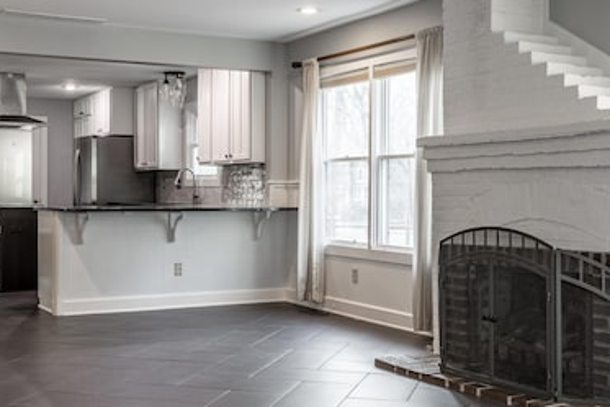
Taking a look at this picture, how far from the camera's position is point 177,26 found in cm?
691

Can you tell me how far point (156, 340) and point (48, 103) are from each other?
661cm

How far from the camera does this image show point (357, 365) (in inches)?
190

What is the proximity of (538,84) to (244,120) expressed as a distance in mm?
3672

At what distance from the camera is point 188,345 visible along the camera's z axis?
5387mm

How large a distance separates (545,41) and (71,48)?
3.83 metres

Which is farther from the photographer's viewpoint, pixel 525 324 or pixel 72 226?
pixel 72 226

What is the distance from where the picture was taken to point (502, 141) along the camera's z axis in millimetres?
4472

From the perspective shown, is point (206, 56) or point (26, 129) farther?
point (26, 129)

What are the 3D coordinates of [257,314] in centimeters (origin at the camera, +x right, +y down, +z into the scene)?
(-39, 92, 678)

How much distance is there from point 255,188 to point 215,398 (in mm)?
4153

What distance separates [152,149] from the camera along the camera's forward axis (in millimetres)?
9216

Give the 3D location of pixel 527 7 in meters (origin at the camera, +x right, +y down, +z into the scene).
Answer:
(1.33, -1.18, 4.93)

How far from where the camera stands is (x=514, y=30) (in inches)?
192

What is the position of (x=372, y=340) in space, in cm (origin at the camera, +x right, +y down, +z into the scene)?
(46, 94, 564)

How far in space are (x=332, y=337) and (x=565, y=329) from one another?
6.71ft

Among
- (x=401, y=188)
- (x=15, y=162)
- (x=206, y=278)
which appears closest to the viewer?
(x=401, y=188)

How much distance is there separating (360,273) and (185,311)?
5.06ft

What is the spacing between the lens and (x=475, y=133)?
4.75 meters

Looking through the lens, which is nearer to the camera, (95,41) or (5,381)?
(5,381)

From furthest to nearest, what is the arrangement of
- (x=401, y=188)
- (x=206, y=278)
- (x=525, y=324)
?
(x=206, y=278) > (x=401, y=188) > (x=525, y=324)

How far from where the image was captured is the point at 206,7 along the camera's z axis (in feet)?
20.3

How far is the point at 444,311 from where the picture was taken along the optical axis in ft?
15.3
